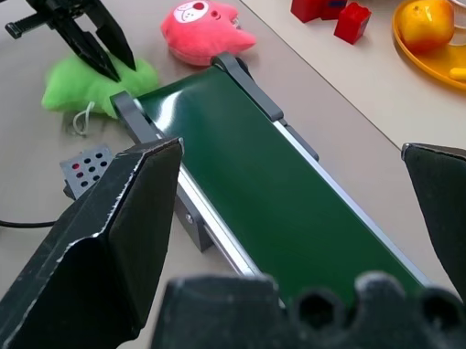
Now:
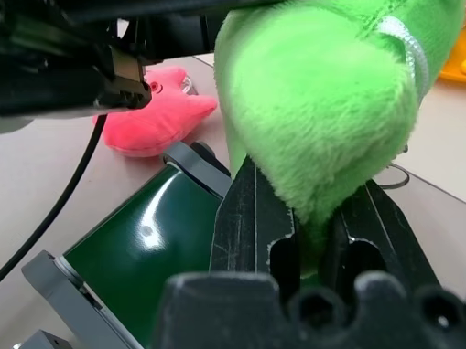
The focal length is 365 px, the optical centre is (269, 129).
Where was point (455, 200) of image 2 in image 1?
hidden
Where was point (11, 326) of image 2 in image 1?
[80, 142]
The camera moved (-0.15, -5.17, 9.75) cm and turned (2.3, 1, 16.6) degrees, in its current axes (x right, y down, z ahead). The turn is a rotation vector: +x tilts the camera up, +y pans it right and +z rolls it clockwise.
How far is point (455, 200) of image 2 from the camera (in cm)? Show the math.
In image 1: hidden, so can't triangulate
Depth ~ 28.1 cm
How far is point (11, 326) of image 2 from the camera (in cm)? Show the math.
In image 1: (80, 142)
Lens distortion: small
Without the rotation = (80, 142) rotated by (-2.3, -1, -16.6) degrees = (85, 212)
Shift in y = 212 - 326 = -114 px
Pixels from centre = 212 - 129 = 83 px
Depth = (focal length * move down - pixels from centre * move ahead) / shift = (365 * (-5.17) - 83 * 9.75) / (-114) = (-1887.05 - 809.25) / (-114) = -2696.3 / (-114) = 23.7 cm
